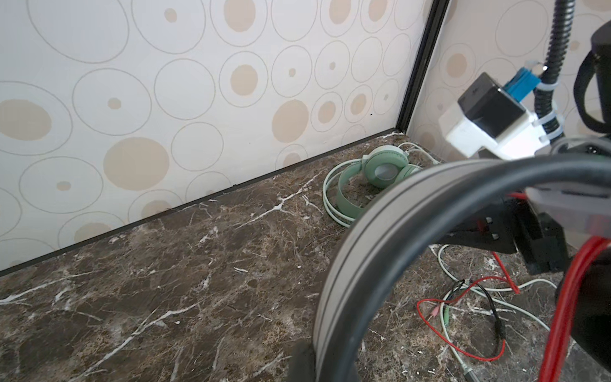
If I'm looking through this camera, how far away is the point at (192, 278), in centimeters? 48.6 centimeters
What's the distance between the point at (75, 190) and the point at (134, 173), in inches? 3.5 inches
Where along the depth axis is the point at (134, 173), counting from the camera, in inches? 21.5 inches
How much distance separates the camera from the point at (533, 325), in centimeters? 45.2 centimeters
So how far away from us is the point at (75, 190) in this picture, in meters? 0.504 meters
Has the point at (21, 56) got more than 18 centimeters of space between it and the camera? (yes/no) yes
